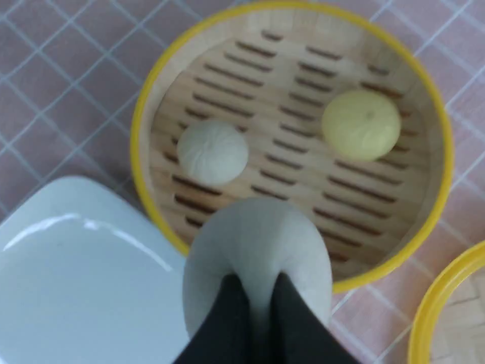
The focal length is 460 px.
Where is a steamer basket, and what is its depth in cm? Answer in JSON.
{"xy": [254, 70], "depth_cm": 36.9}
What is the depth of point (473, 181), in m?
0.366
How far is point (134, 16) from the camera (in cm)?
41.8
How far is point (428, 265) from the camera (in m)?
0.356
